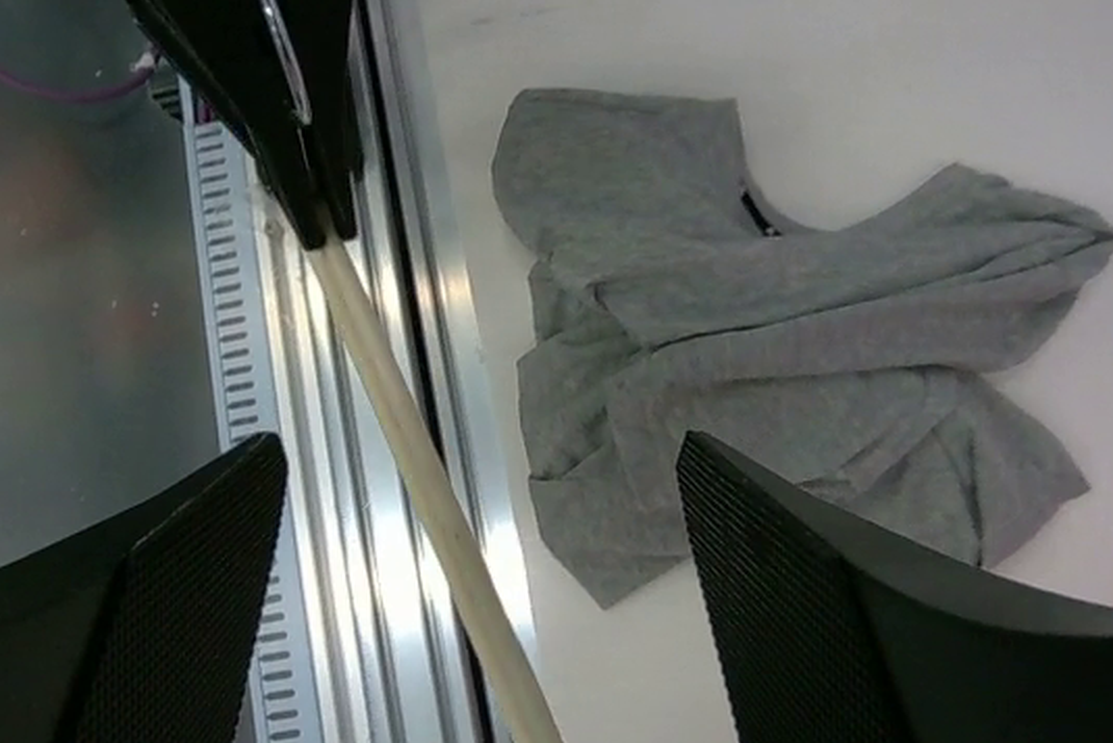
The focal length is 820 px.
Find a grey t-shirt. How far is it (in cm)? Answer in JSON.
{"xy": [826, 350], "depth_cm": 41.7}
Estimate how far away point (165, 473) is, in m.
0.512
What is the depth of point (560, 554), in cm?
45.9
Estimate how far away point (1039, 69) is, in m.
0.495
